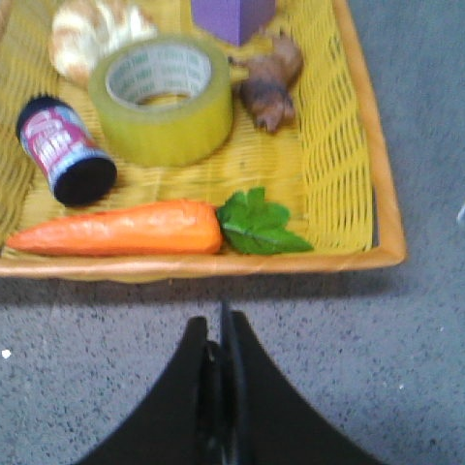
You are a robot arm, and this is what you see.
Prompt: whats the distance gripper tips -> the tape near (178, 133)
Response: 24.9 cm

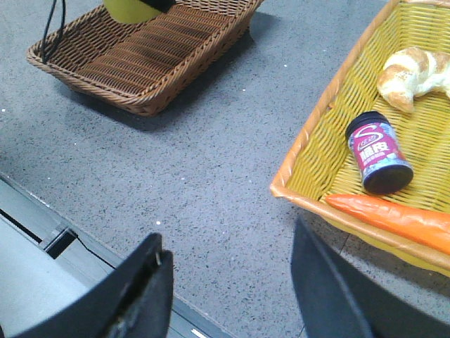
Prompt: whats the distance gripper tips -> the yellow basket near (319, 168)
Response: 26.5 cm

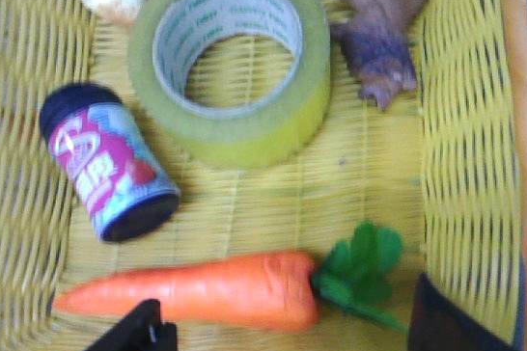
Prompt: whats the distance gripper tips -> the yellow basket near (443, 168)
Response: 18.9 cm

